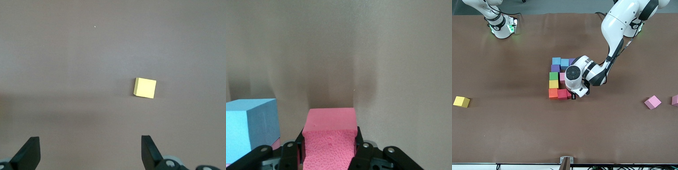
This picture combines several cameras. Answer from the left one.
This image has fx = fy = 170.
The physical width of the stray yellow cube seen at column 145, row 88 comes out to 7 cm.
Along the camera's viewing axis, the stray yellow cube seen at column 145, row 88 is 59 cm out.
